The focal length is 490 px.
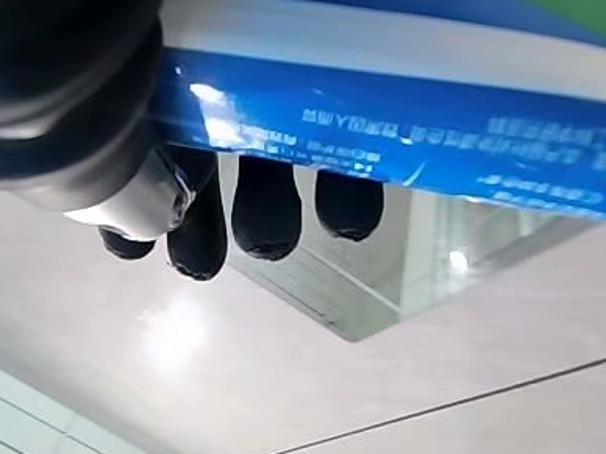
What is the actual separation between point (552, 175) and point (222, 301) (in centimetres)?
59.0

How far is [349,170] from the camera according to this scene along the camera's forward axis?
0.085m

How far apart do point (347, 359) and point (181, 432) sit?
47.9cm

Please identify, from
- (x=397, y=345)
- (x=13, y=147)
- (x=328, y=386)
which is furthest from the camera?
(x=328, y=386)

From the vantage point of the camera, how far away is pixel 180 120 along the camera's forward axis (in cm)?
8.4

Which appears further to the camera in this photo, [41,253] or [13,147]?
[41,253]

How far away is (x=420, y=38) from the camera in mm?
75

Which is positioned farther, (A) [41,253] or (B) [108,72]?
(A) [41,253]

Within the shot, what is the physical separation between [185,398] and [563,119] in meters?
0.870

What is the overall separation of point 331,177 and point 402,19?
2.48 inches

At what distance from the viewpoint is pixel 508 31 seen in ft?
0.245

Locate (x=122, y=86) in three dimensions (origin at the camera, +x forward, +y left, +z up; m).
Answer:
(0.069, 0.026, 0.021)

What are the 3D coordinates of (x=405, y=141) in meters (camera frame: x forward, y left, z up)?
(0.081, -0.016, 0.014)

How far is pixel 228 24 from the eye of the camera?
78 mm

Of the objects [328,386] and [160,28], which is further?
[328,386]

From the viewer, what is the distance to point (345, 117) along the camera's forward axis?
0.080 metres

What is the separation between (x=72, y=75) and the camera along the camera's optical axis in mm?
58

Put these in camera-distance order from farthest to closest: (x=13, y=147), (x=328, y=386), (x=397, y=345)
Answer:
(x=328, y=386), (x=397, y=345), (x=13, y=147)

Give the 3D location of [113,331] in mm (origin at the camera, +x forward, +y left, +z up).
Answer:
(766, 308, -171)

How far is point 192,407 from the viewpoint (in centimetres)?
86.3

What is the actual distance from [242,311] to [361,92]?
0.586m

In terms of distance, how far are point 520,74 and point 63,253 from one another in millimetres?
700

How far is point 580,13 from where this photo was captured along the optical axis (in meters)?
0.075
